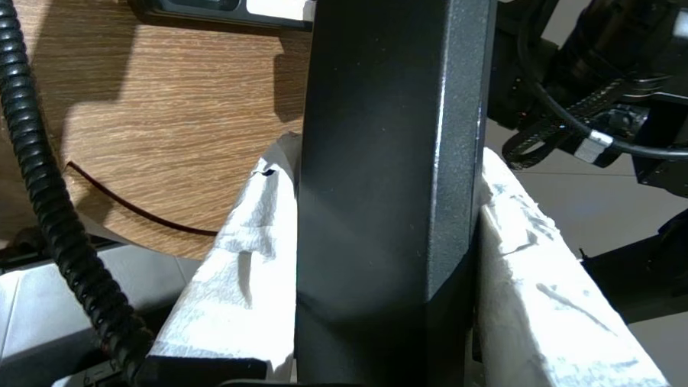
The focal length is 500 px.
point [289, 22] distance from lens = 32.8 cm
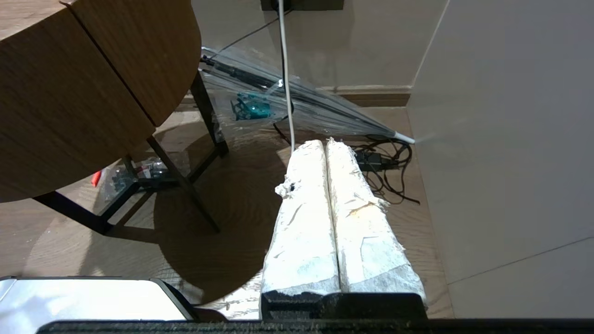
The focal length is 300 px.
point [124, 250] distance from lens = 72.6 cm
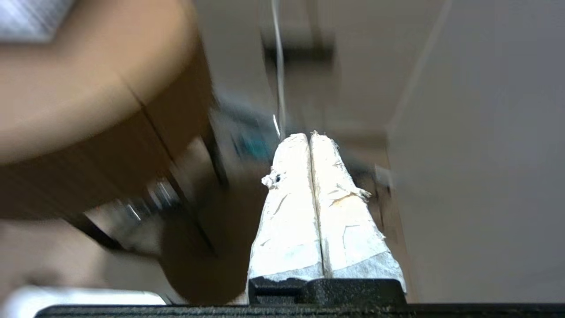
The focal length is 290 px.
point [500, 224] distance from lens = 42.0 cm
